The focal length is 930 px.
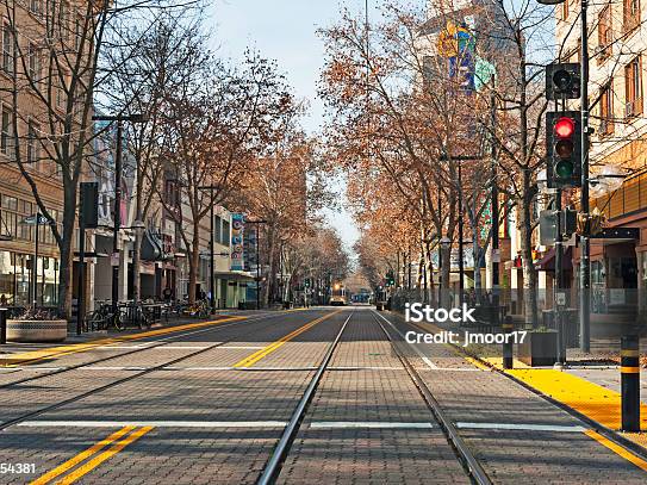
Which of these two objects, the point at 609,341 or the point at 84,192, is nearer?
the point at 609,341

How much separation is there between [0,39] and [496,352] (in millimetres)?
26396

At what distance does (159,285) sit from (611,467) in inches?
2592

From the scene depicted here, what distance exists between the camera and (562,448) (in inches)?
400

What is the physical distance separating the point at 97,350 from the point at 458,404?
1439cm

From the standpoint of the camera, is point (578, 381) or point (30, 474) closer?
point (30, 474)

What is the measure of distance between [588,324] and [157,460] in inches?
566

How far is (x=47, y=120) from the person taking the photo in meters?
43.9

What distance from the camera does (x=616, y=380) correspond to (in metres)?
17.3

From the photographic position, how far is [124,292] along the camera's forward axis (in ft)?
206

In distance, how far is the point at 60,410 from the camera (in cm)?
1276

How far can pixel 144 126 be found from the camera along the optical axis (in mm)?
42672

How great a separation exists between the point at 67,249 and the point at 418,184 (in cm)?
2845

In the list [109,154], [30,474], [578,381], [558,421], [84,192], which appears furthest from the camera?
[109,154]

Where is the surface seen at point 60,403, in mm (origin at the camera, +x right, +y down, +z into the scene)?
(-3824, 2336, 13461)

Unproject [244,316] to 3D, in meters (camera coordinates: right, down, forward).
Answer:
(-5.48, 5.15, 64.57)

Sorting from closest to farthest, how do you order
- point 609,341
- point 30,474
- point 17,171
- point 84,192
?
point 30,474 → point 609,341 → point 84,192 → point 17,171

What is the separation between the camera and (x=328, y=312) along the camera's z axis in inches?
3088

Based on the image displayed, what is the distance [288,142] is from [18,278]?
31195 mm

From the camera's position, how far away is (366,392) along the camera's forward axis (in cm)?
1541

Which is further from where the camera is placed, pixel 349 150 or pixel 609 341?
pixel 349 150

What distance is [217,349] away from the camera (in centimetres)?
2619

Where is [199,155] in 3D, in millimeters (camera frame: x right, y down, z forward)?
(-6755, -4742, 50513)
